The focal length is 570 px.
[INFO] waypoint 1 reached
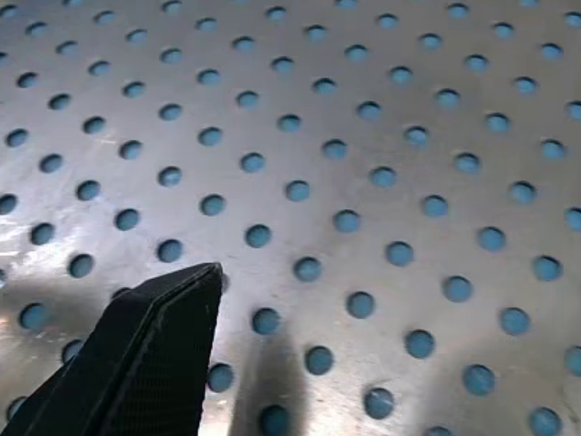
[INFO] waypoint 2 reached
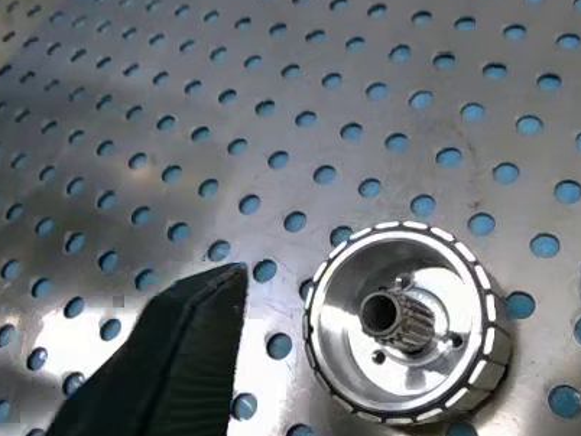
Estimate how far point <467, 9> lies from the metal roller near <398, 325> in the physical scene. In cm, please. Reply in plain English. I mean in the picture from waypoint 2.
I get 11.0 centimeters.

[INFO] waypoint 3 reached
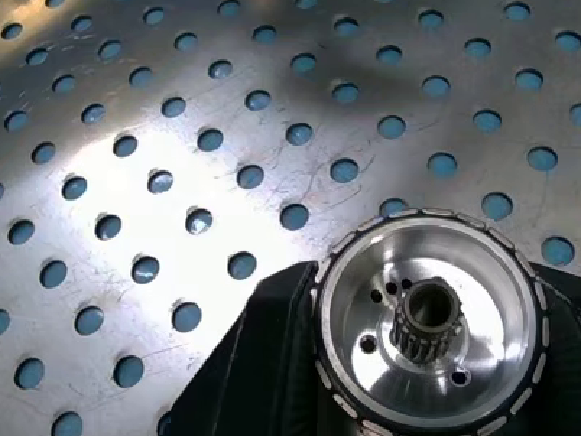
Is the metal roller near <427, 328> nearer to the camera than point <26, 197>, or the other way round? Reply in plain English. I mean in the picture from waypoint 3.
the metal roller near <427, 328>

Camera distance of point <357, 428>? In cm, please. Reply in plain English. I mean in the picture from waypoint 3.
I'd estimate 9.7 centimeters.

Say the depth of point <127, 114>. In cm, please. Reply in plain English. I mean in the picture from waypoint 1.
The depth is 15.9 centimeters.

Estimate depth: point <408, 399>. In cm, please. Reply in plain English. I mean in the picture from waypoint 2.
It's roughly 10.9 centimeters from the lens.

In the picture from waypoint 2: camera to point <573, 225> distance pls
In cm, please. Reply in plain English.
The camera is 12.4 centimeters from point <573, 225>.

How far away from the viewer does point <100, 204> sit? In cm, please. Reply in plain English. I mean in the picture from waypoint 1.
About 14.6 centimeters from the camera.

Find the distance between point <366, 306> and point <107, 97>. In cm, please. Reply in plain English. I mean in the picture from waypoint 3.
It comes to 9.3 centimeters.

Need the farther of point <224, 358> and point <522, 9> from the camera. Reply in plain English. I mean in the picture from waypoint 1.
Point <522, 9>.

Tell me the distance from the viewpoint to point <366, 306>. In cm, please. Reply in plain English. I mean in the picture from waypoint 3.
Roughly 8.8 centimeters.

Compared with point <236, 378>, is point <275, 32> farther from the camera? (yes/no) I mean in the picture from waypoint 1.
Yes.

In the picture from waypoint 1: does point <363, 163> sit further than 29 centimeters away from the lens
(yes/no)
No.

